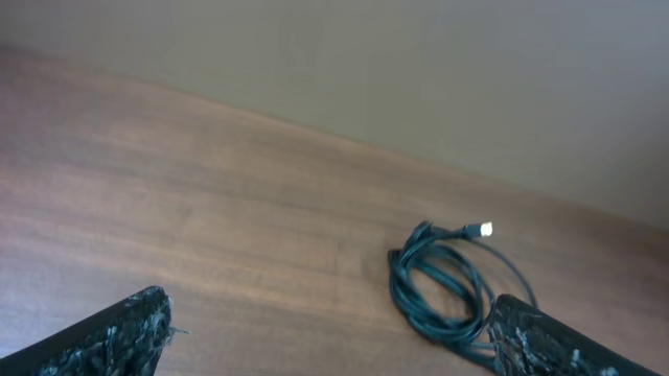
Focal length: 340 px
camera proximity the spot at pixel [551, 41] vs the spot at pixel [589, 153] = The spot at pixel [551, 41]
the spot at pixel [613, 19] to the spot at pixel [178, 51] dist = 0.687 metres
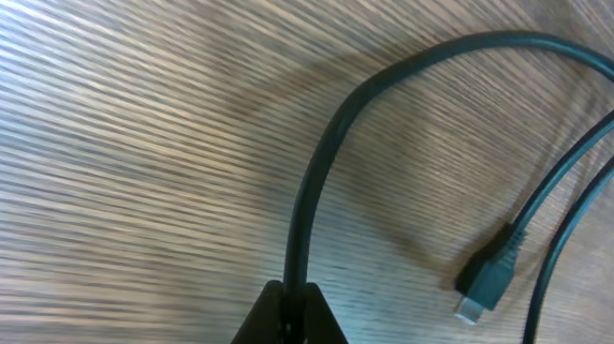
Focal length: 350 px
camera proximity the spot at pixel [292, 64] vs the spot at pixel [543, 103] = The spot at pixel [292, 64]
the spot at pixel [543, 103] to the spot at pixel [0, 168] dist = 0.196 metres
